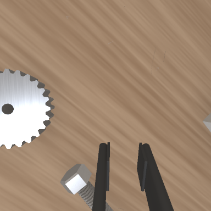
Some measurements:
Operator: Compare the depth of the bolt located at (78, 182) and point (160, 155). Which is farther?
Robot: Point (160, 155)
Operator: Compare the depth of point (81, 183) and point (147, 122). Which is farther?
Robot: Point (147, 122)
Operator: how far is point (130, 26) from the bolt located at (78, 182) in real life
Robot: Around 129 millimeters
Operator: How far is point (147, 122) away from point (161, 9)?
Robot: Around 99 millimeters
